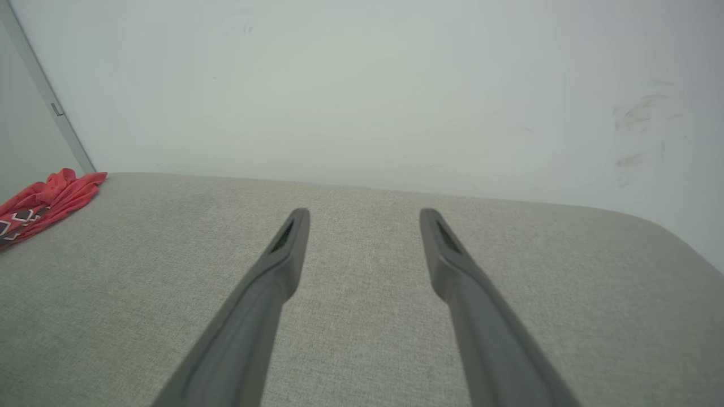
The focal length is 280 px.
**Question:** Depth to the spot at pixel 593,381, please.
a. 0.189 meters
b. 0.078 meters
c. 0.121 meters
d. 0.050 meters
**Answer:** a.

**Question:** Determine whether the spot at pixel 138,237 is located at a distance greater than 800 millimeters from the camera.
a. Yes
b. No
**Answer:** b.

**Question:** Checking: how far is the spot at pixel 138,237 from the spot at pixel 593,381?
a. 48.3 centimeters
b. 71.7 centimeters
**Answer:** a.

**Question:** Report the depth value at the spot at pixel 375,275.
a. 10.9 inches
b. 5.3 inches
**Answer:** a.

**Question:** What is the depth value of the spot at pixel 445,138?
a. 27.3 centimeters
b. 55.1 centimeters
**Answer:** b.

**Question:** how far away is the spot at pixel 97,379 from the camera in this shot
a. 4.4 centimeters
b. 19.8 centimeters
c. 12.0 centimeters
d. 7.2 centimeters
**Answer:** b.

